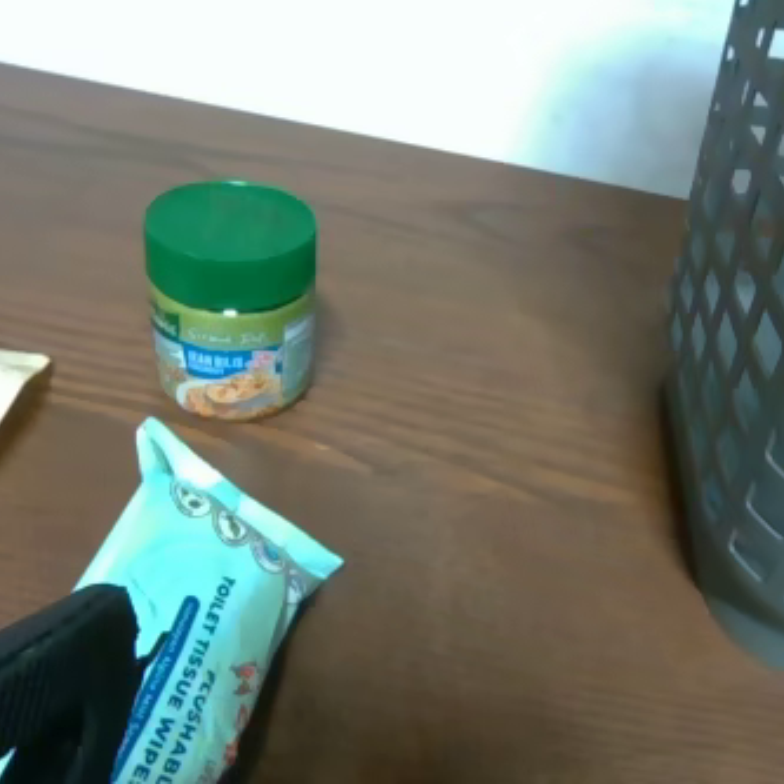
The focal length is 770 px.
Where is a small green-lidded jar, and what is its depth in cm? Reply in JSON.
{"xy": [229, 229], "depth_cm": 29.7}
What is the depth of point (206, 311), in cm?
29.2
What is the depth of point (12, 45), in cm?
57.3
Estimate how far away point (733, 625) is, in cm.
29.2
